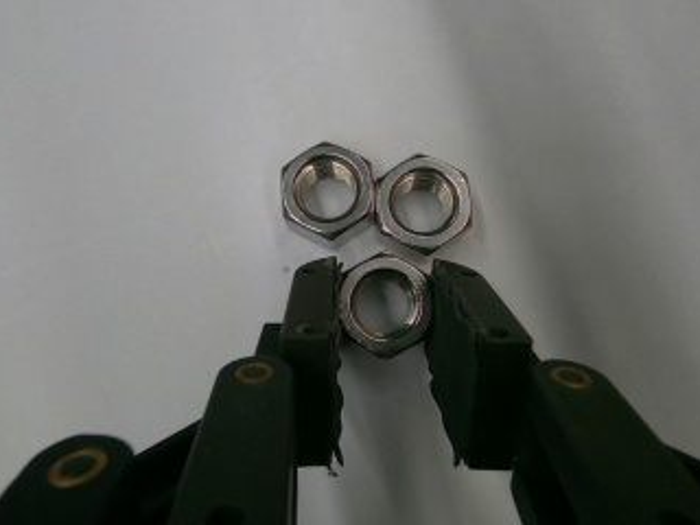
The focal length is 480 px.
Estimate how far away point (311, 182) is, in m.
0.118
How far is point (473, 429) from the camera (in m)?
0.071
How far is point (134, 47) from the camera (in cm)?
12.9
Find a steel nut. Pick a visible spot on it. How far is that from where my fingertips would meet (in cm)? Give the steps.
Where the fingertips would meet: pixel (373, 290), depth ≈ 11.2 cm
Steel nut: pixel (386, 267), depth ≈ 9.0 cm
Forward = object depth − fingertip depth = 9.0 − 11.2 = -2.2 cm
Right of the fingertips ≈ 0.1 cm
Down from the fingertips ≈ -0.5 cm
Distance = √(forward² + right² + down²) = √((-2.2)² + 0.1² + (-0.5)²) = 2.3 cm
